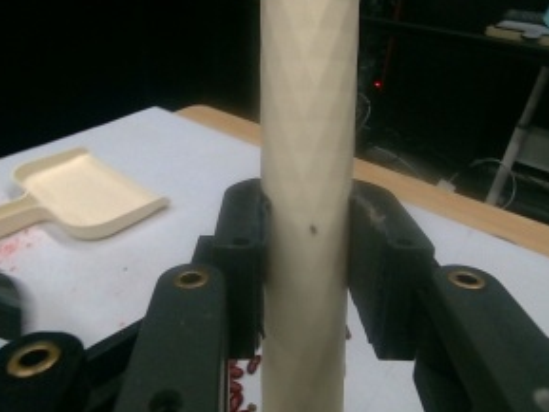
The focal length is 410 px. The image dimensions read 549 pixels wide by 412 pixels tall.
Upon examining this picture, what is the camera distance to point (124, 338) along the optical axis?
0.070m

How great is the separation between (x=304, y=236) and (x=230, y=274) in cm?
2.2

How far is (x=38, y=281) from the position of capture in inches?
13.64

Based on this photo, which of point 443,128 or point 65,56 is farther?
point 443,128

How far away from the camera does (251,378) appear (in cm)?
28.2

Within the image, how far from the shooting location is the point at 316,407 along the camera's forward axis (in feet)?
0.326

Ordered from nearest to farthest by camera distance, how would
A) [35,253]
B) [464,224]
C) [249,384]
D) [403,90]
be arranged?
[249,384]
[35,253]
[464,224]
[403,90]

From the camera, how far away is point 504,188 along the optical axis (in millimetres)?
1636

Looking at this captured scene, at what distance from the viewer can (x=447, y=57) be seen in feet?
5.657

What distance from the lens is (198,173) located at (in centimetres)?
51.3

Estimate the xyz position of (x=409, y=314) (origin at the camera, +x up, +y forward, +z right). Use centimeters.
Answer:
(-2.0, 7.6, 2.5)

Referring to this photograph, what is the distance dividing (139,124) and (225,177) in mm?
206

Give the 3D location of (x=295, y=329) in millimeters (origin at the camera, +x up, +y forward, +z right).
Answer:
(-28, 95, 5)

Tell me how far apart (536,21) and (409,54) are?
0.692 m

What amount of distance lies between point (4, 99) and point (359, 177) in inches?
40.06

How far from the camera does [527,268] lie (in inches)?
15.49

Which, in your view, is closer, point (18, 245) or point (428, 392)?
point (428, 392)

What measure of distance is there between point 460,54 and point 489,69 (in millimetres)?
139

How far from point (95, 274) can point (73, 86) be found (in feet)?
3.501

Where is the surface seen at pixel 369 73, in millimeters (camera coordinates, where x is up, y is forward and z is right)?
(649, 2009, 462)

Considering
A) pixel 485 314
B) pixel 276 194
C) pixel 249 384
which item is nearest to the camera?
pixel 485 314

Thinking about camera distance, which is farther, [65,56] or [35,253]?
[65,56]

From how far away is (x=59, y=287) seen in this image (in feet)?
1.124
